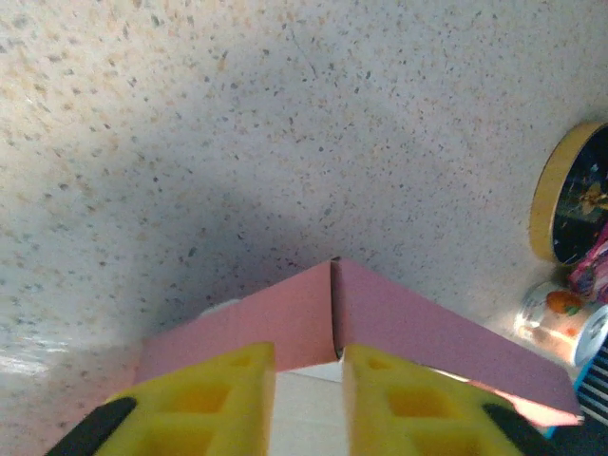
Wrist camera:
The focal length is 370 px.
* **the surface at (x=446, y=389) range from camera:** 6.7 cm
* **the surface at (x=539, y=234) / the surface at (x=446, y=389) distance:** 36.9 cm
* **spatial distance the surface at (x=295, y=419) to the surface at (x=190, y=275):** 11.6 cm
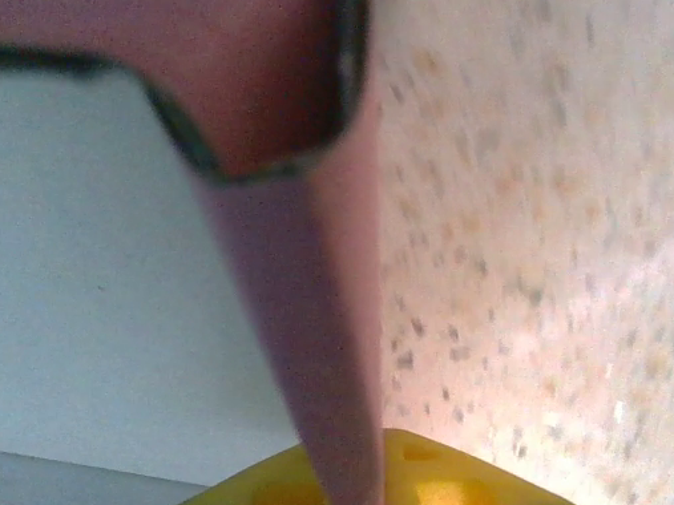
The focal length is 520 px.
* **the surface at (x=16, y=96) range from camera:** 10.1 cm
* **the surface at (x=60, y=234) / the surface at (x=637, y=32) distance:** 11.6 cm
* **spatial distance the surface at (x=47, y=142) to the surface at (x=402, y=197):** 7.0 cm
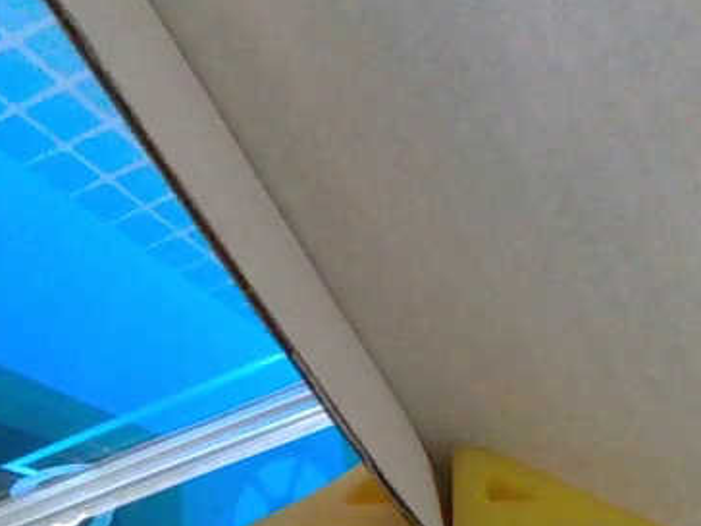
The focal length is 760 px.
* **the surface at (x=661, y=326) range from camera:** 8.3 cm
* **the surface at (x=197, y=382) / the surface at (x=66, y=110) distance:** 36.5 cm
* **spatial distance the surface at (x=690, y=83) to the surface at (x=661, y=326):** 2.8 cm
